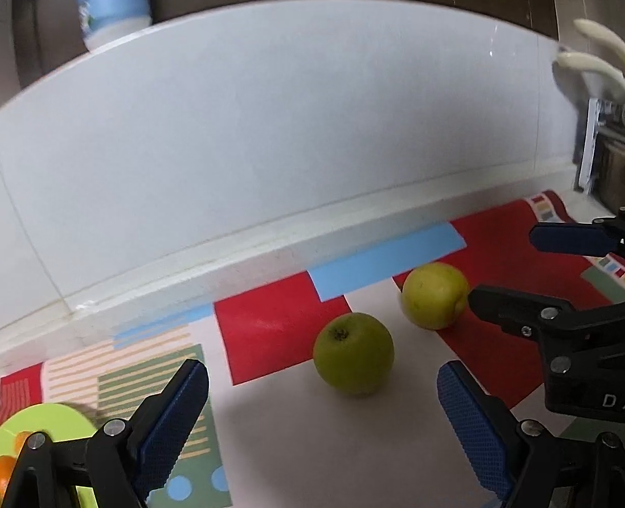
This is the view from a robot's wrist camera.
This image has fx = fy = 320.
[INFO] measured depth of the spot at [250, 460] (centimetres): 15.5
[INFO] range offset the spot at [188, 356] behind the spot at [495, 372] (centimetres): 5.0
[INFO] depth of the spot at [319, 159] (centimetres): 26.0
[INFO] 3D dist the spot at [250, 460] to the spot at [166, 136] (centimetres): 22.9
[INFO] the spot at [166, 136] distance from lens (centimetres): 20.8
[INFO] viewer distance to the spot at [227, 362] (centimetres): 22.0
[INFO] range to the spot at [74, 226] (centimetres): 20.8
